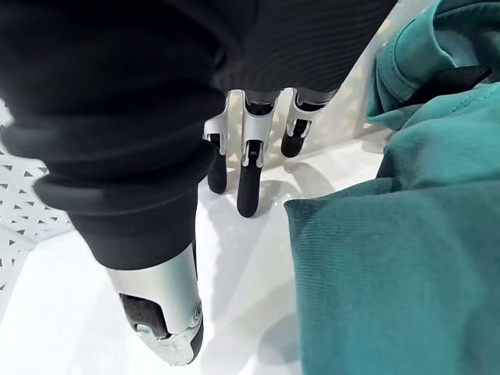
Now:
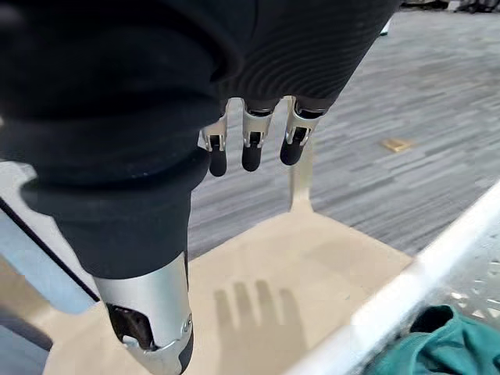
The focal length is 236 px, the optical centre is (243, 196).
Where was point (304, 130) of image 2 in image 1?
on the gripper
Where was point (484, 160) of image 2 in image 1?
out of view
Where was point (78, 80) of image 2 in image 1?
on the gripper
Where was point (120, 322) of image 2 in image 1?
on the gripper
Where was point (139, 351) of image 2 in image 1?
on the gripper
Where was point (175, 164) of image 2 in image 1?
on the gripper
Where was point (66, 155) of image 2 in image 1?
on the gripper
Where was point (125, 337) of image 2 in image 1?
on the gripper
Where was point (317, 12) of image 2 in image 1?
on the gripper
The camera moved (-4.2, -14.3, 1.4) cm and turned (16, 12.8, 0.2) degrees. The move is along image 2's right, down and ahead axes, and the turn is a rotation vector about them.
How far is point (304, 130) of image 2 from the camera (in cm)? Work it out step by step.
Same point in image 1: it moves with the camera, so can't triangulate
Depth: about 13.3 cm
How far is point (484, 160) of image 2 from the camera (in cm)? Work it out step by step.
Same point in image 1: out of view, so can't triangulate
Depth: about 99.5 cm
